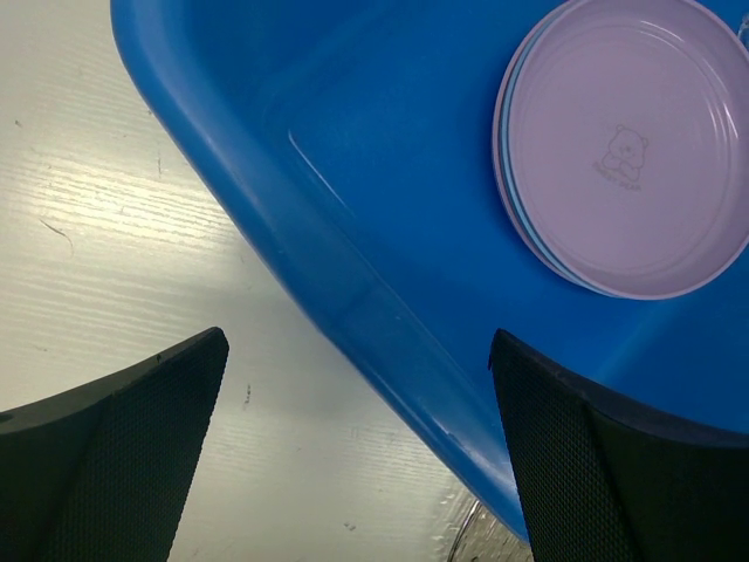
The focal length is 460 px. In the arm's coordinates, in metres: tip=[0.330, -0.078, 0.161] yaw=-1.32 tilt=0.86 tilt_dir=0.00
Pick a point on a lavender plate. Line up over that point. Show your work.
Lavender plate: at (632, 141)
Where the gripper would land: (351, 333)
Offset right in the picture ≈ 0.224 m
Offset up in the picture ≈ 0.107 m
Picture right, in the arm's axes = (cos(yaw), sin(yaw)) = (cos(-1.32), sin(-1.32)) = (0.248, -0.969)
Picture up, in the arm's axes = (-sin(yaw), cos(yaw)) = (0.969, 0.248)
Move = offset right × picture right + offset up × picture up = 0.224 × (0.248, -0.969) + 0.107 × (0.969, 0.248) = (0.159, -0.191) m
Goal = tip + move = (0.330, -0.078) + (0.159, -0.191) = (0.489, -0.269) m
Length of the move = √(0.159² + (-0.191)²) = 0.249 m
Lined up already (within 0.02 m)? 0.249 ≥ 0.02, so no
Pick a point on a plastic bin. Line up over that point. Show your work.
Plastic bin: at (352, 269)
Where the gripper would land: (351, 333)
Offset right in the picture ≈ 0.000 m
Offset up in the picture ≈ 0.021 m
Picture right, in the arm's axes = (cos(yaw), sin(yaw)) = (cos(-1.32), sin(-1.32)) = (0.248, -0.969)
Picture up, in the arm's axes = (-sin(yaw), cos(yaw)) = (0.969, 0.248)
Move = offset right × picture right + offset up × picture up = 0.000 × (0.248, -0.969) + 0.021 × (0.969, 0.248) = (0.020, 0.005) m
Goal = tip + move = (0.330, -0.078) + (0.020, 0.005) = (0.350, -0.073) m
Length of the move = √(0.020² + 0.005²) = 0.021 m
Lined up already (within 0.02 m)? 0.021 ≥ 0.02, so no
